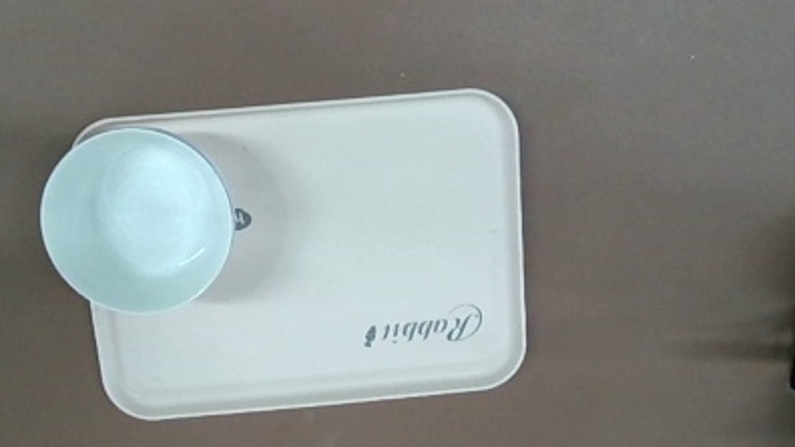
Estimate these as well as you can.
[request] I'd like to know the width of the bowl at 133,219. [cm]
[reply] 12.3 cm.
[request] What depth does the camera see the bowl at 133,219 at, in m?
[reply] 0.527 m.
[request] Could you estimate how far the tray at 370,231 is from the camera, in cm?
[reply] 55.0 cm.
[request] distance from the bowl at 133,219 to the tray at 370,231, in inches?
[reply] 6.4 in.
